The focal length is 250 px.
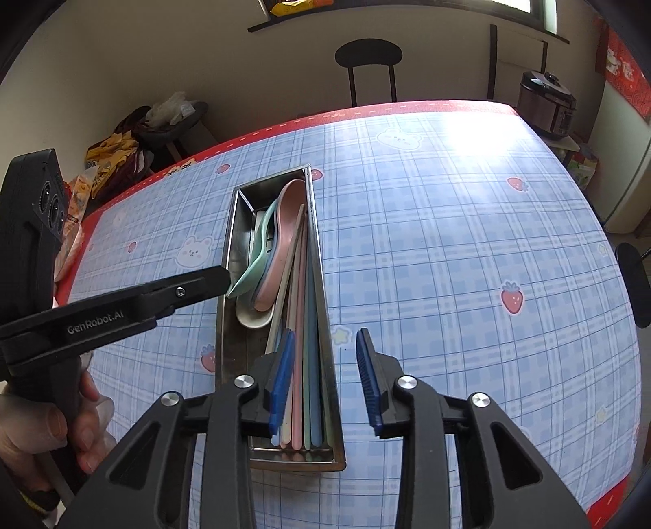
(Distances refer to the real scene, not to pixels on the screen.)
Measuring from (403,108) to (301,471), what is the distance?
49.9cm

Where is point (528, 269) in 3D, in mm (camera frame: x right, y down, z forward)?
(202, -1, 186)

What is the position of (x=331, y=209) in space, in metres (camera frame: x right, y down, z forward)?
(0.009, -0.069, 0.278)

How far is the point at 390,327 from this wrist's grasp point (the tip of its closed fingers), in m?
0.092

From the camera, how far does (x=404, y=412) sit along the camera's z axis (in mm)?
68

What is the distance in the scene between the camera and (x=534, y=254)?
19.0 cm

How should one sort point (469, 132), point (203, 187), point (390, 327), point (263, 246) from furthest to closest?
point (203, 187), point (469, 132), point (263, 246), point (390, 327)

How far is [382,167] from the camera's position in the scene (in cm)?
29.2

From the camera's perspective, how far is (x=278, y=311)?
0.217m

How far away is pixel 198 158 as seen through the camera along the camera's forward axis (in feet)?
1.461

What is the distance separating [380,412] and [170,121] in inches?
45.44

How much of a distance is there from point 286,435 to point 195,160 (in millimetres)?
520

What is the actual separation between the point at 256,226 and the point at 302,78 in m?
0.993

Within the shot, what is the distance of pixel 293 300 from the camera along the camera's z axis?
0.221 m

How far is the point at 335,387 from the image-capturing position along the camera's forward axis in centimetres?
15.2

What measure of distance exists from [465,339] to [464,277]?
58mm

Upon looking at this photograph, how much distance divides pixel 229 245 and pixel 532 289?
30.2 cm

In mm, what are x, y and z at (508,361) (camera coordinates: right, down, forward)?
(155, 76, 158)

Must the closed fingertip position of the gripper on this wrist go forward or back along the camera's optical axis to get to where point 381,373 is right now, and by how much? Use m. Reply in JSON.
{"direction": "back", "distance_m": 0.045}

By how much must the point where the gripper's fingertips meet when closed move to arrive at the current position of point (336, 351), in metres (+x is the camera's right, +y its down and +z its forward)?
(0.010, 0.032, 0.075)

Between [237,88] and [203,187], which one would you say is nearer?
[203,187]

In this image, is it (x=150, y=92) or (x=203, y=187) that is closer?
(x=203, y=187)

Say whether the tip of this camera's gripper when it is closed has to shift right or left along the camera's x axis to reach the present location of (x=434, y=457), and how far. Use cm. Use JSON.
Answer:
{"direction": "right", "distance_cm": 2.6}

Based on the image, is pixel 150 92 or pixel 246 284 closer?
pixel 246 284

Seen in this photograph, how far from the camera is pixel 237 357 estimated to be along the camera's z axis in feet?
0.663

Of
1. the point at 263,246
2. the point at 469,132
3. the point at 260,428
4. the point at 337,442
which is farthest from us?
the point at 469,132

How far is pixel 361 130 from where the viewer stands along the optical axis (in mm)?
343
